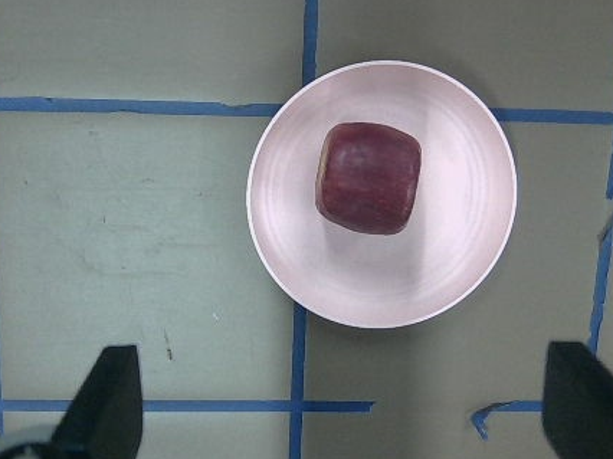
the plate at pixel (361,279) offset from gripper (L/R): 3.3 cm to the right
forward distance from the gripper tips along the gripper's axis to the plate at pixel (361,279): 34.0 cm
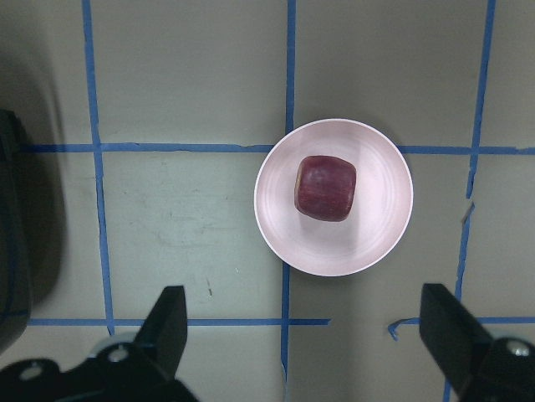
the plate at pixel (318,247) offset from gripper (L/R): 3.8 cm to the right
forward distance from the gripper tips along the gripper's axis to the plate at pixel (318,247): 33.5 cm
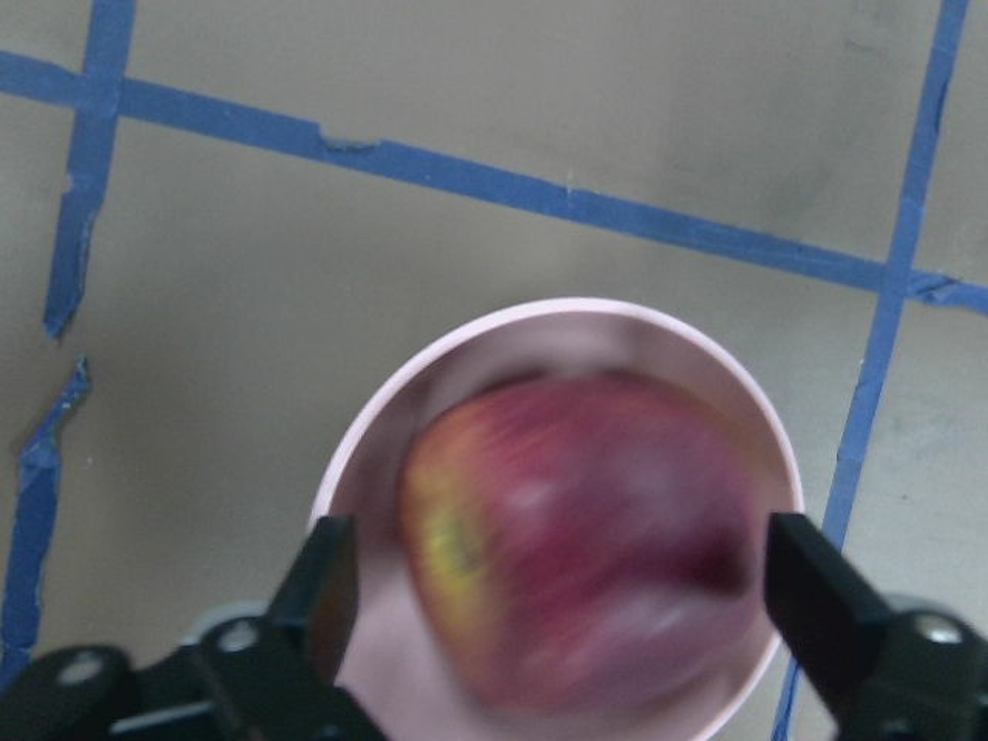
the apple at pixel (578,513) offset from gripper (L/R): 0.3 cm to the right
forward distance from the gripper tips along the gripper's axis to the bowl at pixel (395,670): 3.7 cm
